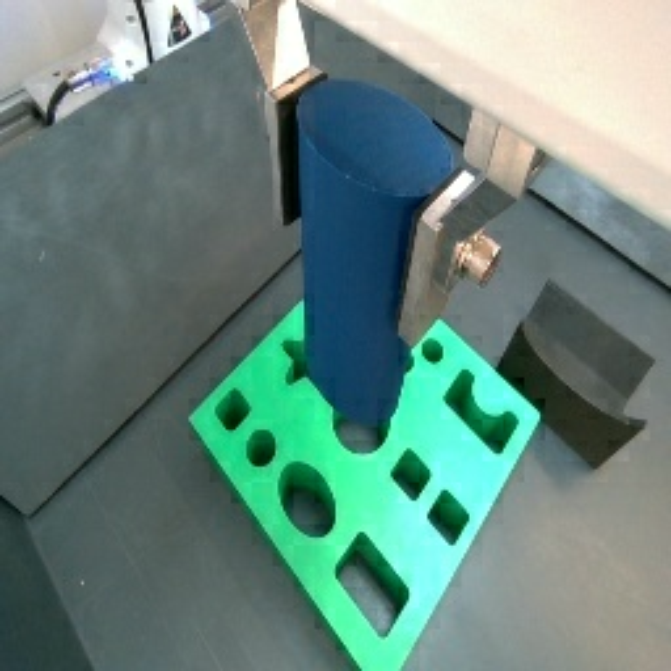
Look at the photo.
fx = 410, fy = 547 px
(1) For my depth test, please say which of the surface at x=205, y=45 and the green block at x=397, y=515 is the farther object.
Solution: the surface at x=205, y=45
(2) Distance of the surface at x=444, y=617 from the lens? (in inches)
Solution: 13.7 inches
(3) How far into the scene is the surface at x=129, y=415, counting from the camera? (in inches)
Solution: 16.4 inches
